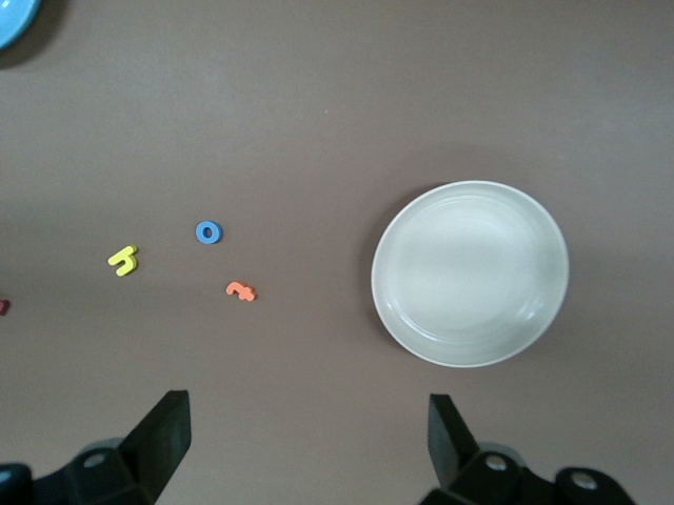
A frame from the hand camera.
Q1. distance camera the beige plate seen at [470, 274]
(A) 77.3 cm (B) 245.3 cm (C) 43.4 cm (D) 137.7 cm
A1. (C) 43.4 cm

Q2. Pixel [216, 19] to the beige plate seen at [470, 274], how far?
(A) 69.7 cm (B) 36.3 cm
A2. (B) 36.3 cm

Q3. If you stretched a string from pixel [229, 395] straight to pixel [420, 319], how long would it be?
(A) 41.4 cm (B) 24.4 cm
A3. (B) 24.4 cm

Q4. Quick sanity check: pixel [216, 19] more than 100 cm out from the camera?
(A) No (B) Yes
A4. (A) No

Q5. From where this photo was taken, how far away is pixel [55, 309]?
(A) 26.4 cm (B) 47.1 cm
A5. (B) 47.1 cm

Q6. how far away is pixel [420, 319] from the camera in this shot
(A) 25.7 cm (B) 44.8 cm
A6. (B) 44.8 cm

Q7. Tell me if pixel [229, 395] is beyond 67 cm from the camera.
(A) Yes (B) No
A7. (B) No

